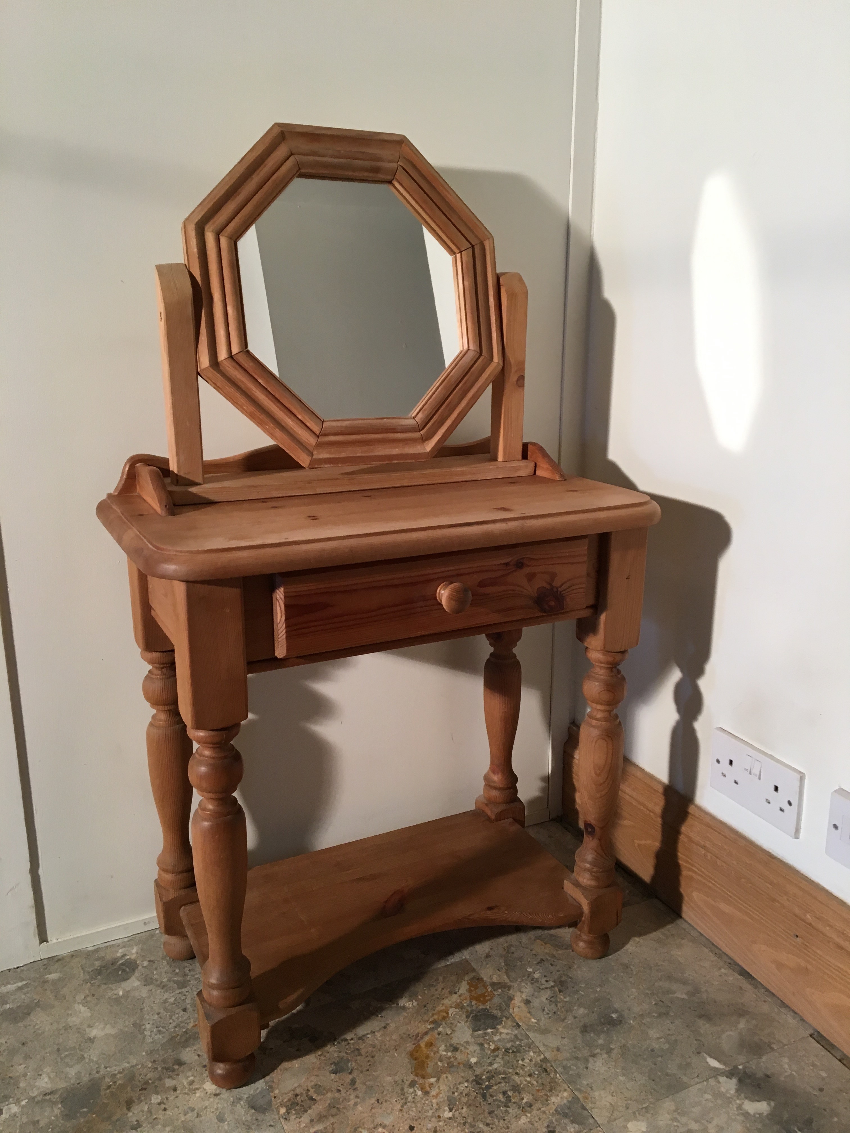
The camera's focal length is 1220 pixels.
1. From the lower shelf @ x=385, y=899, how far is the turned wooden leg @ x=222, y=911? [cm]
33.9
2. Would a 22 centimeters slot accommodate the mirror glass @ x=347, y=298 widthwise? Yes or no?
no
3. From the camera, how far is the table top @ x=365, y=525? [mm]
1480
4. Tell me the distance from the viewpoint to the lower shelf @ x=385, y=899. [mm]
1782
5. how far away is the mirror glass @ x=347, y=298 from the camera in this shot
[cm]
167.8
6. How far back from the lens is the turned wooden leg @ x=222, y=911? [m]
1.511
